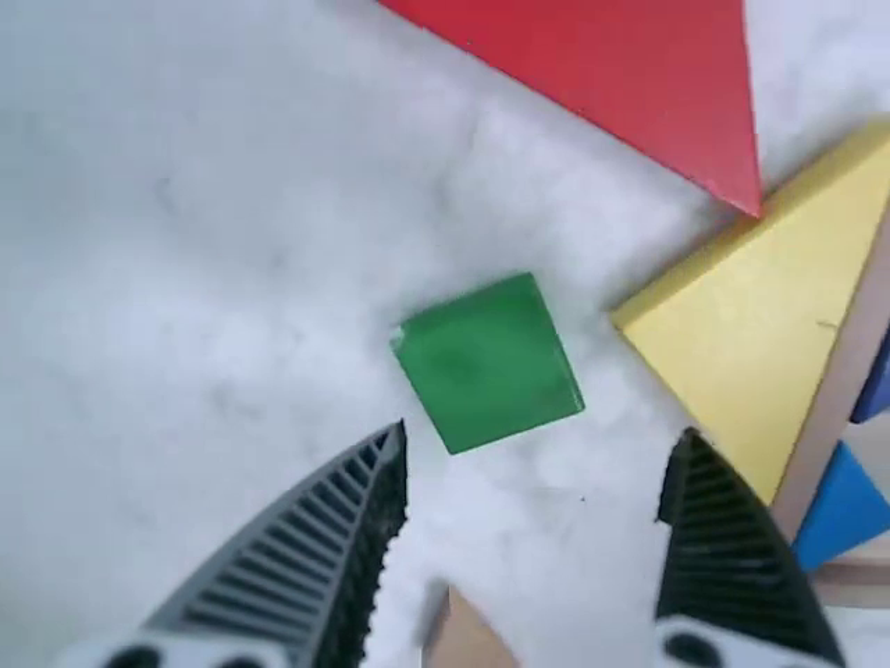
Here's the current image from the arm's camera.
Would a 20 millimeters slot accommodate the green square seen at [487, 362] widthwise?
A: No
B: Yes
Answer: A
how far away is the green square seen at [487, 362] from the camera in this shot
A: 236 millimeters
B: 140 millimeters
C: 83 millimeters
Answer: B
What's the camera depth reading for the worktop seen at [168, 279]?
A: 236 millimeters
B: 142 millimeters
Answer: B
